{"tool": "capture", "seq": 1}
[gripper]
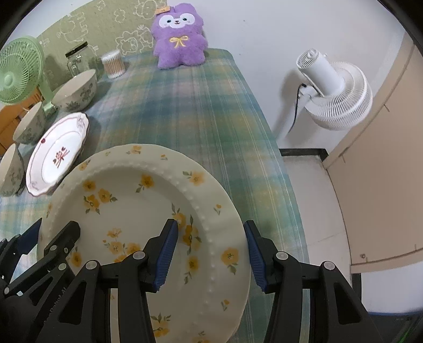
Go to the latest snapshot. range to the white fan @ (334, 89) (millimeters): 362
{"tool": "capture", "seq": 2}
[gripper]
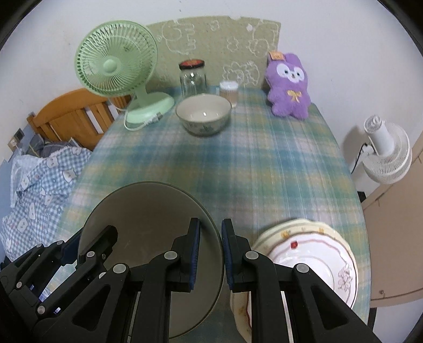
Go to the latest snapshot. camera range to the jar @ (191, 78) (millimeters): 393
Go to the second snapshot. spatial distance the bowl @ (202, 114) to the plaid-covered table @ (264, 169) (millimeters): 199
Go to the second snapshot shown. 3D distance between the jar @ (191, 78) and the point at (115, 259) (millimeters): 432
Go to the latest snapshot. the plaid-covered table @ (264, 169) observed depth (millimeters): 327
